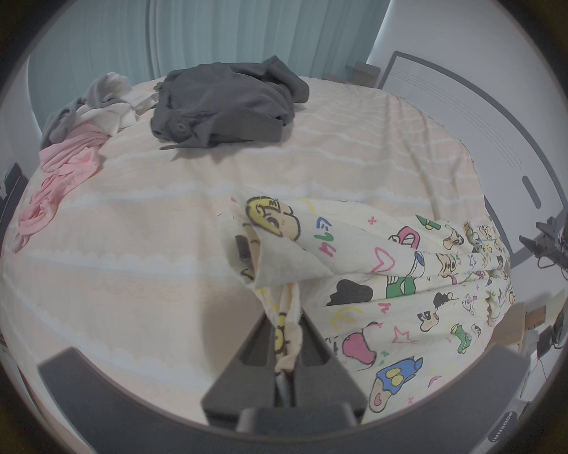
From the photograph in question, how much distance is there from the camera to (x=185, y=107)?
118mm

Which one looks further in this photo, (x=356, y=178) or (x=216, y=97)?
(x=356, y=178)

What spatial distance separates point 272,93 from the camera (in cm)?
15.3

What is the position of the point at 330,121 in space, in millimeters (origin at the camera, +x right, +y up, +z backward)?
(103, 231, -288)

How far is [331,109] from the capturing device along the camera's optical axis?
1.148 ft

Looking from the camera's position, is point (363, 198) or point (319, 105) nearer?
point (363, 198)

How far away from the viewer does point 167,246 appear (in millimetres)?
105

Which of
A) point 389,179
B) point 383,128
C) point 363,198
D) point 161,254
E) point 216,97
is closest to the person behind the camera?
point 161,254

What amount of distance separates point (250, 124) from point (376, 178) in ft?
0.61

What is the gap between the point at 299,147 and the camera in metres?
0.20

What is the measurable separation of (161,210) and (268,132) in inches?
5.71

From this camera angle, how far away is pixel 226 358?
0.248 ft

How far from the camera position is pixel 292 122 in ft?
0.81

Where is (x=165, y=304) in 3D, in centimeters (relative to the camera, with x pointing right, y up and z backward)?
(-8.3, -5.5, -8.4)

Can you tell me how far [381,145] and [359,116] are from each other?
191 millimetres

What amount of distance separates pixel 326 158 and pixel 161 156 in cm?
22.3

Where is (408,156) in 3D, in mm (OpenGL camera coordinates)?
(304, 172, -286)

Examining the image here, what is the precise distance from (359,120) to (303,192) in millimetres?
378

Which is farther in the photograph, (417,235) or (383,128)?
(383,128)

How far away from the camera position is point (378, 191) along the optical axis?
0.18m

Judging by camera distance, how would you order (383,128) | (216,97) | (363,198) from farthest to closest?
1. (383,128)
2. (363,198)
3. (216,97)

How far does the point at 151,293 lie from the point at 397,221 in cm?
22.2

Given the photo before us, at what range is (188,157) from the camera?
0.525 feet
